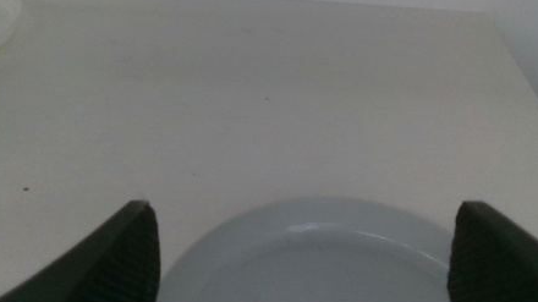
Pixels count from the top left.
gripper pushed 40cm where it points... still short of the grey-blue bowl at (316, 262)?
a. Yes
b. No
b. No

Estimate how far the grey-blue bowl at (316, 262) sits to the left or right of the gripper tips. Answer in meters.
Right 0.014m

